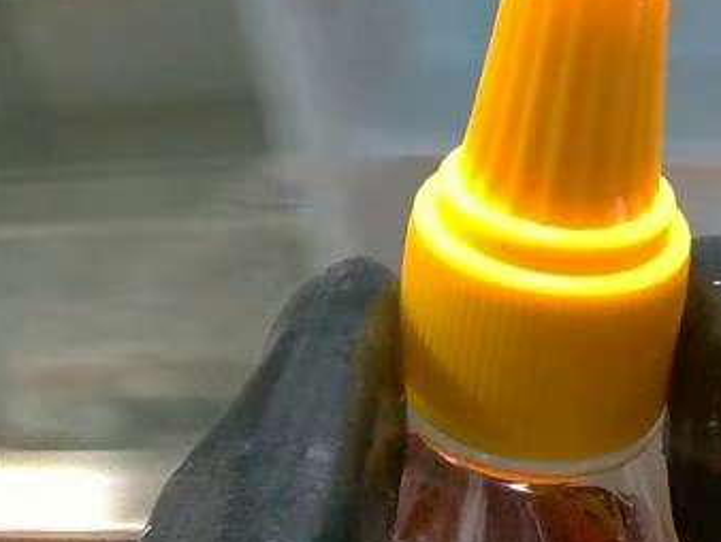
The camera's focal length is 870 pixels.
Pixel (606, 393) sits 0.08 m from the camera.
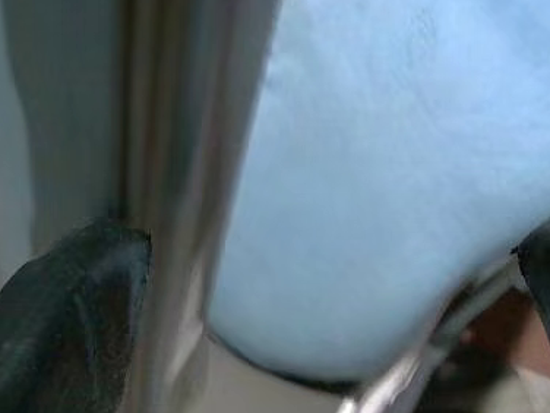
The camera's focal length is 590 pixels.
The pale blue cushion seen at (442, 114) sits 0.47 m from the camera.
